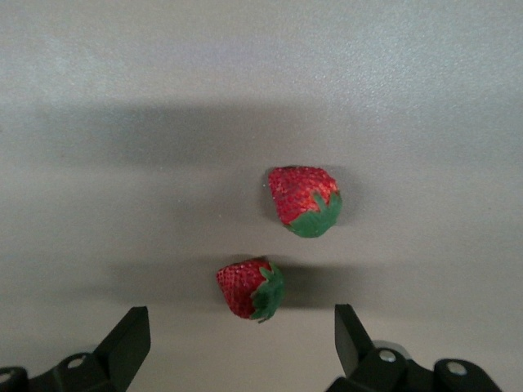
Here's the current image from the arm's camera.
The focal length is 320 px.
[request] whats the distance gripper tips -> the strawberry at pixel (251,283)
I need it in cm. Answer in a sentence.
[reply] Distance from the claw tips to the strawberry at pixel (251,283) is estimated at 2.0 centimeters.
